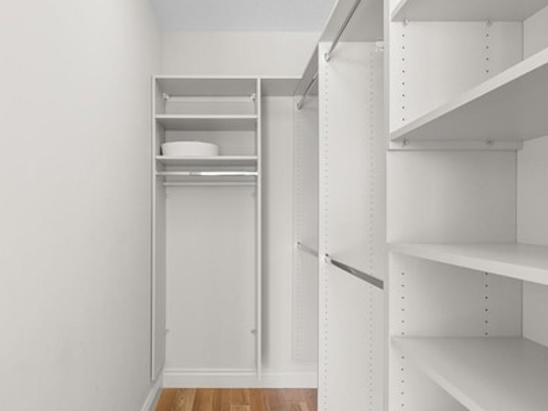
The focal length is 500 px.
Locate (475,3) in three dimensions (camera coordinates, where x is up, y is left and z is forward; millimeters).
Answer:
(462, -461, 1177)

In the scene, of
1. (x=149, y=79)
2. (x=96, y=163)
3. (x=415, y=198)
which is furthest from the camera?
(x=149, y=79)

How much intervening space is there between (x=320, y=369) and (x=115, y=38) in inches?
64.6

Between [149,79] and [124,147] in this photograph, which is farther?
[149,79]

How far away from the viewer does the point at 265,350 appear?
324cm

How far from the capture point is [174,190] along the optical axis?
3.21m

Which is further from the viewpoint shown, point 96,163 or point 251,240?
point 251,240

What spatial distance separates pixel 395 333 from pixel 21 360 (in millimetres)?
896

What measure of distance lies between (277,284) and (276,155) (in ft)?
2.72

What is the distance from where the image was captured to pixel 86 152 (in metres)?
1.64

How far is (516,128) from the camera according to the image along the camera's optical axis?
1.15 metres

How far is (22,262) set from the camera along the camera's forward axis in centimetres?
114

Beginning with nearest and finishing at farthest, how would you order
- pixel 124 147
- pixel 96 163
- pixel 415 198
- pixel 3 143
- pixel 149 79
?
pixel 3 143 → pixel 415 198 → pixel 96 163 → pixel 124 147 → pixel 149 79

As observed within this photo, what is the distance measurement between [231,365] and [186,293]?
0.55 meters

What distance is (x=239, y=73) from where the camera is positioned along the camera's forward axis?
3225 mm

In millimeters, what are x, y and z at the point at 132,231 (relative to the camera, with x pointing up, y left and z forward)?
(-122, 668, 2352)

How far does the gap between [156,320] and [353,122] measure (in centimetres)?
159

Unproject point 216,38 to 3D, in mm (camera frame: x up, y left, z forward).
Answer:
(1063, 370, 3236)

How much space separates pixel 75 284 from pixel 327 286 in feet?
3.69

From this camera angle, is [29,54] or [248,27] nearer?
[29,54]

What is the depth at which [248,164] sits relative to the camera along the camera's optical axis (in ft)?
10.4

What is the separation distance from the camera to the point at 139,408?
246cm

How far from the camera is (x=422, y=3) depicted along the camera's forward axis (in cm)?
118
